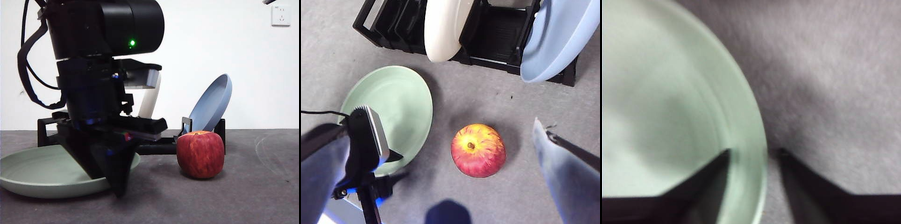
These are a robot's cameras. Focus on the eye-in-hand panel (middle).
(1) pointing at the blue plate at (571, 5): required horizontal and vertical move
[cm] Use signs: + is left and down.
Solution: -17.5, -3.7
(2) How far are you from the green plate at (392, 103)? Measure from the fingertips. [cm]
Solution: 39.0
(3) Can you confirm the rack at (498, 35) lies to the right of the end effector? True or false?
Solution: true
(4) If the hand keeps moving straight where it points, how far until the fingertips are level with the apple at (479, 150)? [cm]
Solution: 17.5
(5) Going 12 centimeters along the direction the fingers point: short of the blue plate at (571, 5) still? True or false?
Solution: true
